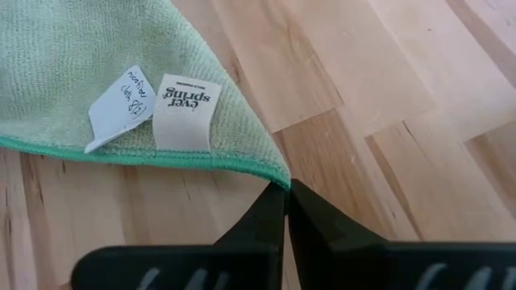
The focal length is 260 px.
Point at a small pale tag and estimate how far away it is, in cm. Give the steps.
Location: (189, 95)
Edge pixels: (178, 149), (191, 79)
Span in pixels = √((191 − 178)² + (149 − 79)²) = 71 px
Real span ≈ 3.7 cm
Distance from the camera = focal length × real span / span in pixels = 260 × 3.7 / 71 = 13.5 cm
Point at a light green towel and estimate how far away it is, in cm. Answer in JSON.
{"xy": [74, 41], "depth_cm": 15.4}
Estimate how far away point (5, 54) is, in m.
0.148
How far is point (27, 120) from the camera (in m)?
0.140
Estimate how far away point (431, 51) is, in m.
0.151
